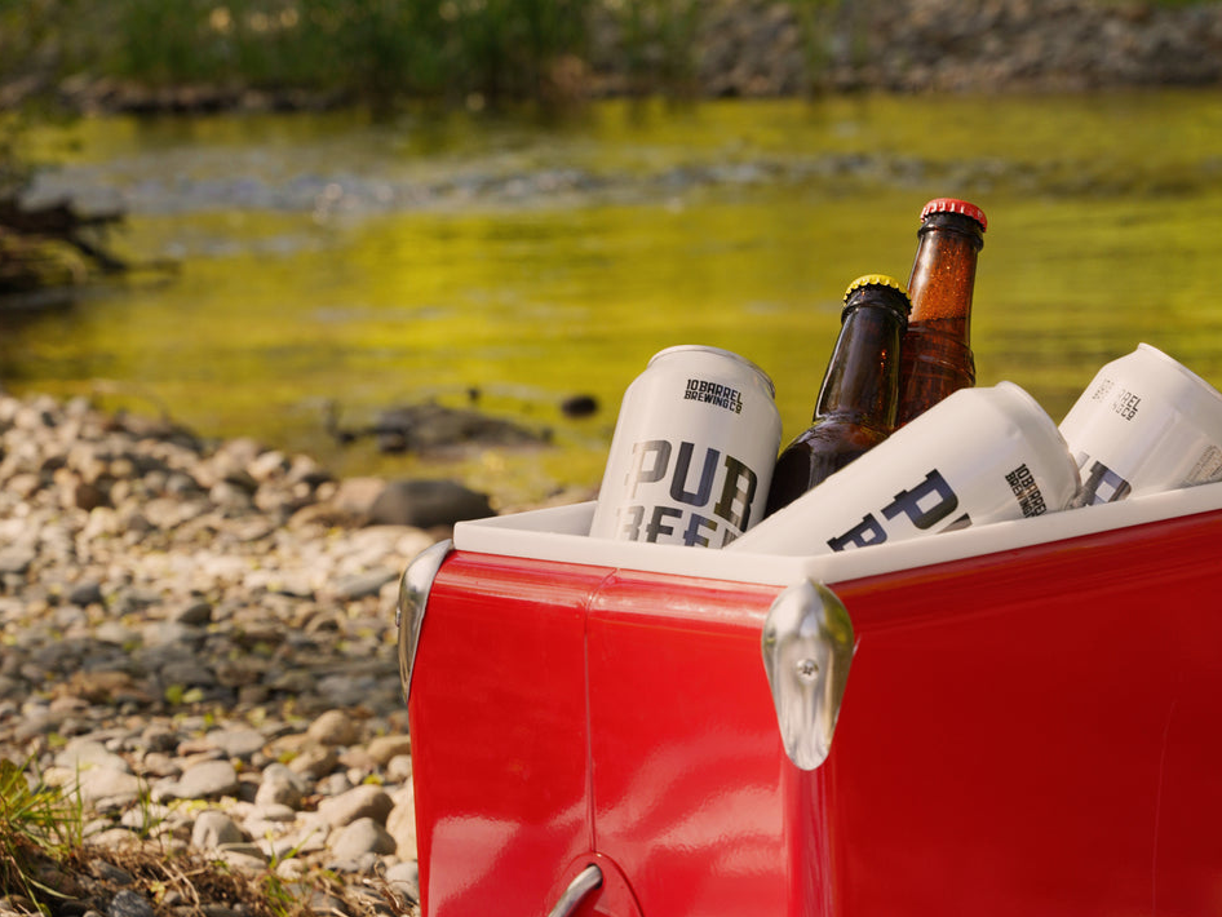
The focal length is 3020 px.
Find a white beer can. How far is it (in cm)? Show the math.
Location: (933, 478)
Edge pixels: (730, 548), (1059, 434)
Size in pixels = √((1059 - 730)² + (548 - 434)²) = 348 px
Real size ≈ 13.0 cm
Depth = focal length · real size / size in pixels = 3020 · 13.0 / 348 = 112.8 cm
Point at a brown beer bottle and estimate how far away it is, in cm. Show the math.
Location: (849, 390)
Edge pixels: (770, 513), (895, 284)
Size in pixels = √((895 - 770)² + (513 - 284)²) = 261 px
Real size ≈ 10.3 cm
Depth = focal length · real size / size in pixels = 3020 · 10.3 / 261 = 119.2 cm
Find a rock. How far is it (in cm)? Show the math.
Location: (426, 505)
Edge pixels: (371, 508), (492, 503)
Size in pixels = √((492 - 371)² + (508 - 503)²) = 121 px
Real size ≈ 12.9 cm
Depth = focal length · real size / size in pixels = 3020 · 12.9 / 121 = 322.0 cm
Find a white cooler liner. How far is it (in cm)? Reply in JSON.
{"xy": [850, 562], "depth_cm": 107.7}
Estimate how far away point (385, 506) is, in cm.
318.3
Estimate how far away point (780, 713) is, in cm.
106.2
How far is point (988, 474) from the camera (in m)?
1.128
